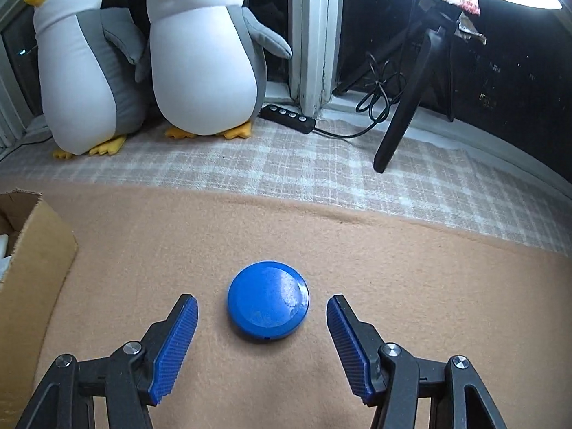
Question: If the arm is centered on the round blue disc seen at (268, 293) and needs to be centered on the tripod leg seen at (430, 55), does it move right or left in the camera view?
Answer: right

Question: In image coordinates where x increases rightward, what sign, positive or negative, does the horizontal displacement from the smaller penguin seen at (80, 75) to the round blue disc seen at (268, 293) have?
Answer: positive

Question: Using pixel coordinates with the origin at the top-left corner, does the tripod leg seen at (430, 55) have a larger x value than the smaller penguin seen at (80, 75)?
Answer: yes

